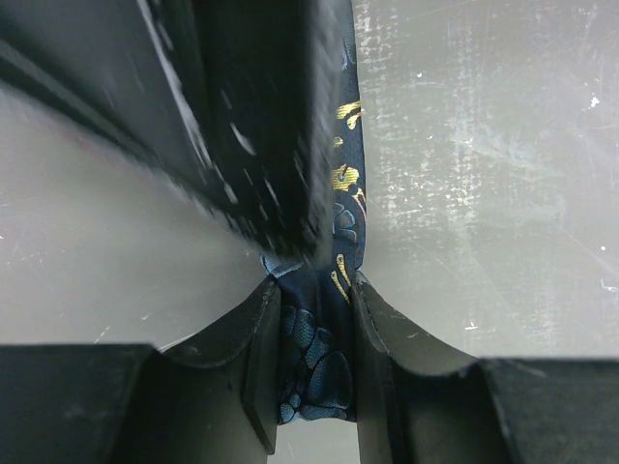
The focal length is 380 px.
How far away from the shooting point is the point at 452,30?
131 mm

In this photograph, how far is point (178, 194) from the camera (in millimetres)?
148

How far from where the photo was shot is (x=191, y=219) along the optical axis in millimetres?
149

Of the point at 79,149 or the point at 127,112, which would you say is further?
the point at 79,149

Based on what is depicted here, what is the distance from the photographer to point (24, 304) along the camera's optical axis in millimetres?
161

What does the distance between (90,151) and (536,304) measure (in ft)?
0.610

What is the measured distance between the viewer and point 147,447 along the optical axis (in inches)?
1.47

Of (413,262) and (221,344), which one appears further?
(413,262)

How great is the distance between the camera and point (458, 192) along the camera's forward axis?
14.2cm

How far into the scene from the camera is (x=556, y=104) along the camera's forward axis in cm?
13.4

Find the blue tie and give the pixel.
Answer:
(317, 353)

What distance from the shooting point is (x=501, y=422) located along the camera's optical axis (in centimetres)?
3.0

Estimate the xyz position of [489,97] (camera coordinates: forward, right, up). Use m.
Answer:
(0.135, 0.063, 0.049)

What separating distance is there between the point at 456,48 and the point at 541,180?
0.189ft

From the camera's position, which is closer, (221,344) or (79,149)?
(221,344)

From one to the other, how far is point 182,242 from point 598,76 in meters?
0.165

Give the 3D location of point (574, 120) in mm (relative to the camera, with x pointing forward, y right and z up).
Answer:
(135, 94, 41)

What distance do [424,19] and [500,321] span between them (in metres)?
0.118
